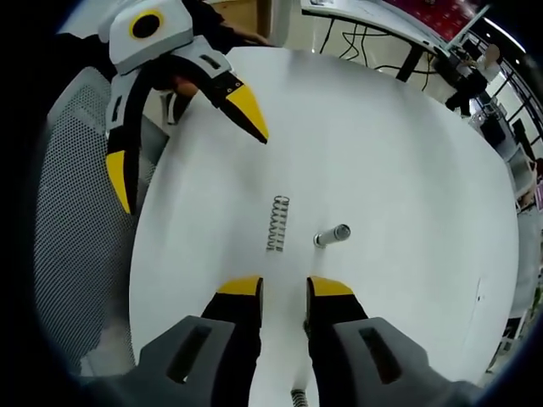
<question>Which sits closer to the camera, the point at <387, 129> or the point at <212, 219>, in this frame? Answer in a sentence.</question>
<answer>The nearer to the camera, of the point at <387, 129> and the point at <212, 219>, is the point at <212, 219>.</answer>
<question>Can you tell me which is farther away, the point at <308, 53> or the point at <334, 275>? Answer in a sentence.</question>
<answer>Of the point at <308, 53> and the point at <334, 275>, the one farther from the camera is the point at <308, 53>.</answer>
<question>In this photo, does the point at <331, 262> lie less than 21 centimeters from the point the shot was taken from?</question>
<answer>yes</answer>
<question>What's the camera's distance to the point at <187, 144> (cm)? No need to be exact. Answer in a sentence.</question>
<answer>Measured from the camera, the point at <187, 144> is 20 centimeters away.</answer>
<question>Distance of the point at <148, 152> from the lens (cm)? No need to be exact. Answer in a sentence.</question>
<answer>The camera depth at the point at <148, 152> is 18 centimeters.</answer>
